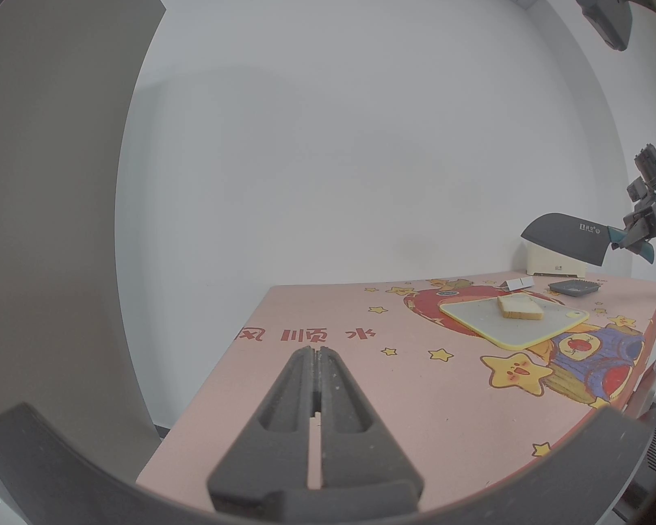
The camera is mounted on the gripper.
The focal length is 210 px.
depth order point (501, 202) vs point (232, 404) - farther: point (501, 202)
depth order point (354, 333) vs point (454, 189) - farther: point (454, 189)
depth order point (148, 189) vs point (455, 387) - farther: point (148, 189)
distance camera to point (469, 289) (centimeters): 52.3
point (501, 202) distance from point (354, 333) (centimeters): 82.5
